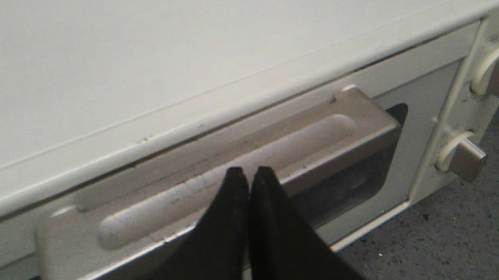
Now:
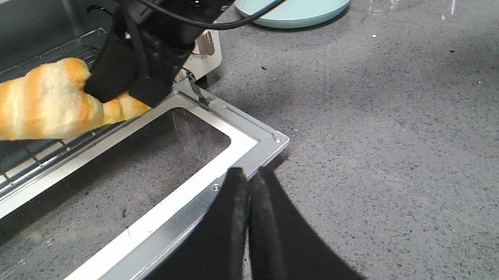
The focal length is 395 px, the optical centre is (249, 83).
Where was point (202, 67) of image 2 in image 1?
[437, 185]
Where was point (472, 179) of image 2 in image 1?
out of view
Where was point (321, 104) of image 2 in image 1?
out of view
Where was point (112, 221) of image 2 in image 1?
out of view
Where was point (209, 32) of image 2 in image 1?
[484, 153]
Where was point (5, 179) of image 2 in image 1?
out of view
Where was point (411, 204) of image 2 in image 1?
out of view
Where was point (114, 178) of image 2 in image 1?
out of view
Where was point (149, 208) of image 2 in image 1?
out of view
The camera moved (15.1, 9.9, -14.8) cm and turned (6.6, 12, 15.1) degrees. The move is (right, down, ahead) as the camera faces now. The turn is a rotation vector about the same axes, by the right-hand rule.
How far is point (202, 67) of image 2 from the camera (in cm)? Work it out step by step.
Same point in image 1: (437, 185)
Lens distortion: small
Without the rotation = (437, 185) rotated by (-6.6, -12, -15.1) degrees = (372, 184)
Shift in x = 372 − 202 = 170 px
Pixels from centre = 372 − 249 = 123 px
Depth = (focal length × move right − pixels from centre × move ahead) / shift = (395 × 15.1 − 123 × (-14.8)) / 170 = (5964.5 − (-1820.4)) / 170 = 7784.9 / 170 = 45.8 cm
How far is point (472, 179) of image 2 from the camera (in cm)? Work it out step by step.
Same point in image 1: out of view, so can't triangulate
Depth by eye ≈ 33.8 cm
